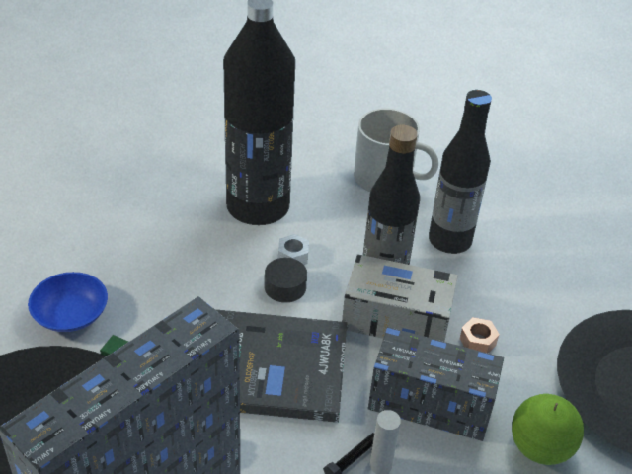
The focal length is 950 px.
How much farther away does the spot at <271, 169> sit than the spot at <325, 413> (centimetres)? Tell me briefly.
Approximately 17.2cm.

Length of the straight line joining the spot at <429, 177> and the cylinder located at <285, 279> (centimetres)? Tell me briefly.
The distance is about 28.2cm.

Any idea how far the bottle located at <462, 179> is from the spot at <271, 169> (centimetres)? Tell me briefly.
24.3cm

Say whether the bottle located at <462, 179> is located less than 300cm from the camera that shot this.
yes

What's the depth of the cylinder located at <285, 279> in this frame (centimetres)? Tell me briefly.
It's roughly 117.4cm from the lens.

